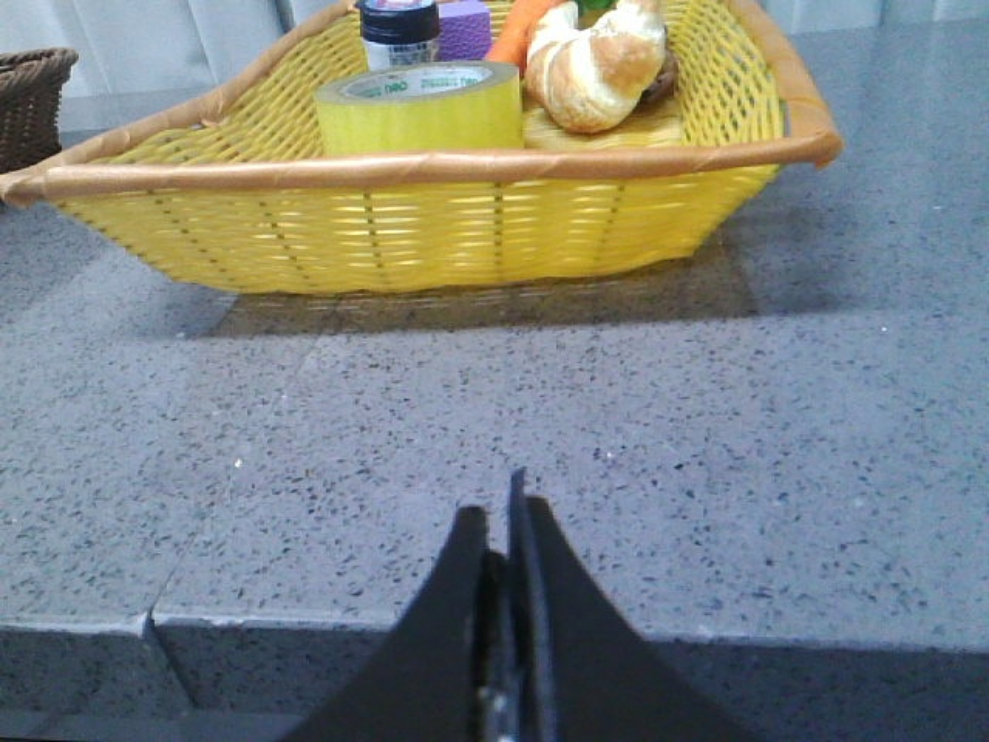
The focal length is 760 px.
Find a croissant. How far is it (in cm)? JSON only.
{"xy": [589, 76], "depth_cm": 44.1}
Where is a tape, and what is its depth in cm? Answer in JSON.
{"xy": [452, 104], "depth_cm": 37.0}
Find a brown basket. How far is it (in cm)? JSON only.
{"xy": [33, 76], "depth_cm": 52.2}
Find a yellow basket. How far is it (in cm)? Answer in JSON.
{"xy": [218, 189], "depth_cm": 26.2}
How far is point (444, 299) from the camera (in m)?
0.321
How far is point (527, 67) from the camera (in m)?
0.481
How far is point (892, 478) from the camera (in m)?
0.207
